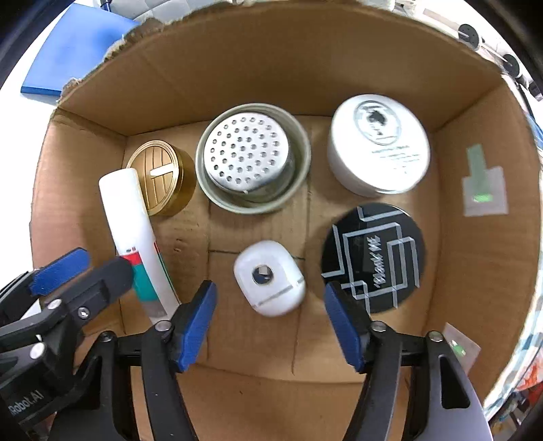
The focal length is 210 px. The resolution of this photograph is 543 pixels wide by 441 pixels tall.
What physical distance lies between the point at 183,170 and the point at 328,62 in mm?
121

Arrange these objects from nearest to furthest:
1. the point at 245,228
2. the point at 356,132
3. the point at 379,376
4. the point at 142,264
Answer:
the point at 379,376
the point at 356,132
the point at 142,264
the point at 245,228

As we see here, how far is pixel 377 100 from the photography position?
0.095 metres

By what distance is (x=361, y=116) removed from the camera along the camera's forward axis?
100 mm

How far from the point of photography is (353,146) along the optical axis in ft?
0.338

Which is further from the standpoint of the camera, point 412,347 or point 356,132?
point 356,132

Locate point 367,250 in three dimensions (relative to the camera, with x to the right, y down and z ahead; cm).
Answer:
(5.9, 1.2, 11.6)

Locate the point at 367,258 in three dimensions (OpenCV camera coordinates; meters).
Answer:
(0.060, 0.017, 0.116)

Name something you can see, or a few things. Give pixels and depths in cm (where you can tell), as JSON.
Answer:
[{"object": "white cream jar", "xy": [378, 144], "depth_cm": 10.0}, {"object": "tube", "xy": [135, 234]}, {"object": "box floor", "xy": [237, 360], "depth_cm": 16.4}, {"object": "perforated insert", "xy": [253, 159]}, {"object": "small white rounded case", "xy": [269, 287], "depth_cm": 13.6}, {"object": "gold tin", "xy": [159, 176], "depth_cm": 13.8}]

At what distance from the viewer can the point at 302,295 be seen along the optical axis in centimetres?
13.9

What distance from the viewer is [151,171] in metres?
0.139

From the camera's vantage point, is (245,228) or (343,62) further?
(245,228)

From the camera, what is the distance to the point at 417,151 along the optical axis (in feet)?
0.314

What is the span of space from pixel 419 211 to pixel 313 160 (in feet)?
0.308

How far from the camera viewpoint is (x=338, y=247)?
0.122 meters

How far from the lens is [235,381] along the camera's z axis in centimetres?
15.9

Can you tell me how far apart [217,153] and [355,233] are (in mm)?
93

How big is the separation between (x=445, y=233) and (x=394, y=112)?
0.102 m
